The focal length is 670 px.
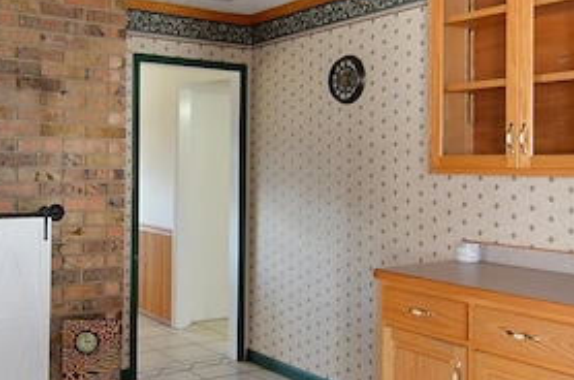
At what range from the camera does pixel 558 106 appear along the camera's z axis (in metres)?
2.89

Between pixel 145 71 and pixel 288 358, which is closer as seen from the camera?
pixel 288 358

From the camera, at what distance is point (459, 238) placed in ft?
11.7

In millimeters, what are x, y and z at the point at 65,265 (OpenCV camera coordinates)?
(-1083, 364, 3181)

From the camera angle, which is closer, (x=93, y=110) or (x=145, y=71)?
(x=93, y=110)

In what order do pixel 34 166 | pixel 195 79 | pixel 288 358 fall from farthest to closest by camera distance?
pixel 195 79 > pixel 288 358 > pixel 34 166

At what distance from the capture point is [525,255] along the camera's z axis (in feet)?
10.7

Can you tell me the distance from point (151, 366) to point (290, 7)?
8.84 ft

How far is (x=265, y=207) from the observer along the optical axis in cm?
486

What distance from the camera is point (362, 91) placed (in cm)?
409

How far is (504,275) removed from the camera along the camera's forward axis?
119 inches

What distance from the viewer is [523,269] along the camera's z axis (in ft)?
10.5

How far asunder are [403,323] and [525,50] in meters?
1.27

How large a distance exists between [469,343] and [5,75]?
2.31 m

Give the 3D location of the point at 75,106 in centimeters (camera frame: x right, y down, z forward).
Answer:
(-104, -41, 318)

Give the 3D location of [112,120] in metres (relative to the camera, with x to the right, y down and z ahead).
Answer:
(-0.88, -0.35, 3.30)

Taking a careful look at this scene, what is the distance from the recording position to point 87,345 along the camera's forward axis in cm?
312

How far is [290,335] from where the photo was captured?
4673mm

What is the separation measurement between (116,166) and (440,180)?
170cm

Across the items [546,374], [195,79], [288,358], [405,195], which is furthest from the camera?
[195,79]

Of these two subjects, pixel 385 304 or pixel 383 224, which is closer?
pixel 385 304

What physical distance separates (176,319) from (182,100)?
192cm

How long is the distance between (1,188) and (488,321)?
2.16 m
